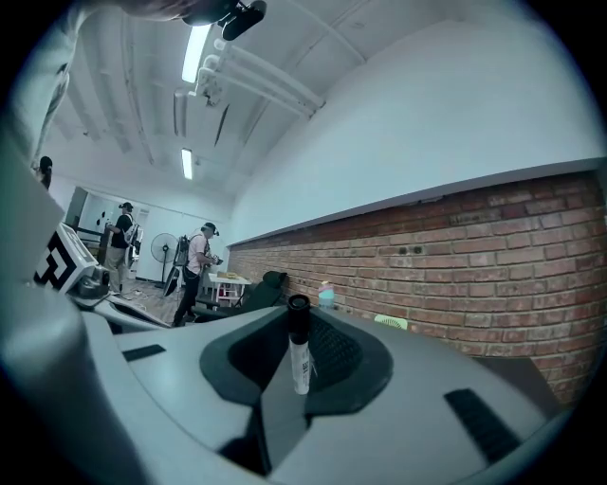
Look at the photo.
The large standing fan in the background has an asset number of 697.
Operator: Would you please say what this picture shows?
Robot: A fisheye view from a gripper shows a marker with a black cap standing close to the camera, with a brick wall and people in a room behind it.
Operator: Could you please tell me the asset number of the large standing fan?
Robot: It is 697.
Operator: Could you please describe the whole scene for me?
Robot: This is an indoor room with a white ceiling, exposed pipes, long ceiling lights and a wall that is white above and brick below. In the background, people wearing caps stand near a table and a large fan. In the foreground are grey gripper parts and an upright marker with a dark cap.
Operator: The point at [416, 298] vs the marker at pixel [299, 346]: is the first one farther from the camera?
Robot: Yes
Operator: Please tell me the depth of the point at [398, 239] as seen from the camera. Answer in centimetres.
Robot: Its depth is about 65.8 centimeters.
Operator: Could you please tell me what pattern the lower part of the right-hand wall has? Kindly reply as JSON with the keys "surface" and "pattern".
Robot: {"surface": "lower part of the right-hand wall", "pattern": "rows of bricks with visible mortar lines"}
